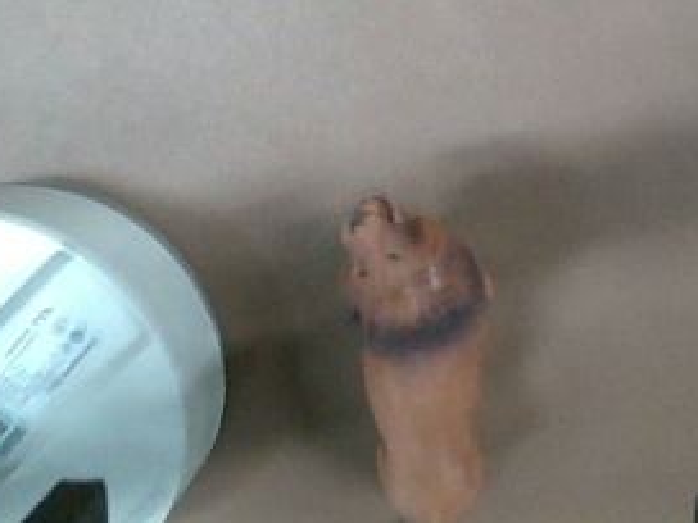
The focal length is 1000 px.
Guess how far point (x=352, y=501) is from the lens. About 323 mm.
distance camera the lion statue at pixel (x=419, y=380) Estimated at 235 mm.
Is point (x=468, y=96) at less than 200 mm from the camera? No
What is the Euclidean distance between the lion statue at pixel (x=419, y=380) and point (x=24, y=129)? Best guess: 148 mm.
Estimate the true distance between point (x=468, y=96) and point (x=252, y=473). 138 mm
From the camera's point of view, is point (x=550, y=3) more than 500 mm away? No
